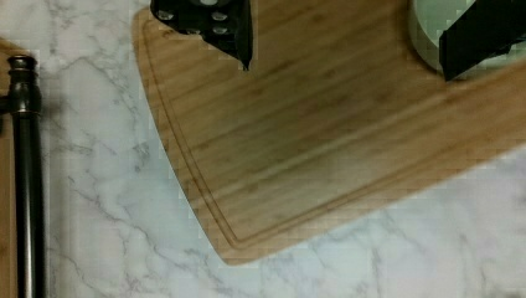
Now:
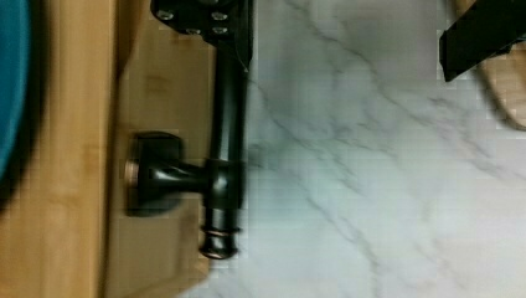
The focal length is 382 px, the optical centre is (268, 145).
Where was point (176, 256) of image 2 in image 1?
out of view
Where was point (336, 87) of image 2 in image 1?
[126, 252]
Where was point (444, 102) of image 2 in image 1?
[193, 252]
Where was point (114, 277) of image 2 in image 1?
out of view
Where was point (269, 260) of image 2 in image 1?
out of view
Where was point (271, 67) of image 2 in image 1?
[78, 245]
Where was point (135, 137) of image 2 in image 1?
out of view
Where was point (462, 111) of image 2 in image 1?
[203, 256]
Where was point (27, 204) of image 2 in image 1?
out of view
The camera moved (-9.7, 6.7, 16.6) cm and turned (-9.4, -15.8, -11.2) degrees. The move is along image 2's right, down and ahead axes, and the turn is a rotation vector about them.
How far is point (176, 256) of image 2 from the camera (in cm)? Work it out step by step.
In image 1: out of view, so can't triangulate
Estimated depth ≈ 26.9 cm
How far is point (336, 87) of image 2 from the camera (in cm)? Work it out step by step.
In image 1: (126, 252)
Lens distortion: small
Corrected for the turn = (126, 252) rotated by (9.4, 15.8, 11.2) degrees = (229, 165)
Parallax in x = 229 − 336 = -107 px
Pixels from centre = 229 − 268 = -39 px
Depth = (focal length × move right − pixels from centre × move ahead) / parallax = (382 × (-9.7) − (-39) × 16.6) / (-107) = (-3705.4 − (-647.4)) / (-107) = -3058 / (-107) = 28.6 cm
